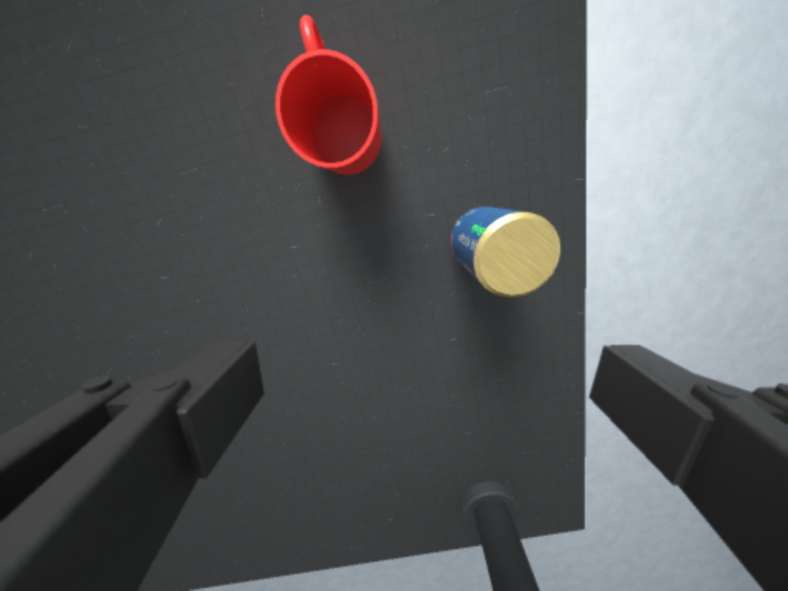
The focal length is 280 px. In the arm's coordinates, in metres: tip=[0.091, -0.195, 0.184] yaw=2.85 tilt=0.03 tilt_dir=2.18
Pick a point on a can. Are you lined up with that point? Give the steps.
Can: at (507, 250)
Going straight down, the gripper lands at: (400, 239)
Offset right in the picture ≈ 0.086 m
Offset up in the picture ≈ 0.008 m (as if seen from straight overhead; perspective puts the point's pixel below the landing spot)
Picture right, in the arm's axes = (cos(yaw), sin(yaw)) = (cos(2.85), sin(2.85)) = (-0.958, 0.287)
Picture up, in the arm's axes = (-sin(yaw), cos(yaw)) = (-0.287, -0.958)
Move = offset right × picture right + offset up × picture up = 0.086 × (-0.958, 0.287) + 0.008 × (-0.287, -0.958) = (-0.085, 0.017) m
Goal = tip + move = (0.091, -0.195) + (-0.085, 0.017) = (0.006, -0.178) m
Length of the move = √((-0.085)² + 0.017²) = 0.087 m
Lined up (within 0.02 m)? 0.087 ≥ 0.02, so no
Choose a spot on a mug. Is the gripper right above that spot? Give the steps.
Mug: at (328, 108)
Going straight down, the gripper lands at: (400, 239)
Offset right in the picture ≈ -0.076 m
Offset up in the picture ≈ 0.135 m
Picture right, in the arm's axes = (cos(yaw), sin(yaw)) = (cos(2.85), sin(2.85)) = (-0.958, 0.287)
Picture up, in the arm's axes = (-sin(yaw), cos(yaw)) = (-0.287, -0.958)
Move = offset right × picture right + offset up × picture up = -0.076 × (-0.958, 0.287) + 0.135 × (-0.287, -0.958) = (0.034, -0.151) m
Goal = tip + move = (0.091, -0.195) + (0.034, -0.151) = (0.125, -0.346) m
Length of the move = √(0.034² + (-0.151)²) = 0.155 m
Lined up (within 0.02 m)? 0.155 ≥ 0.02, so no
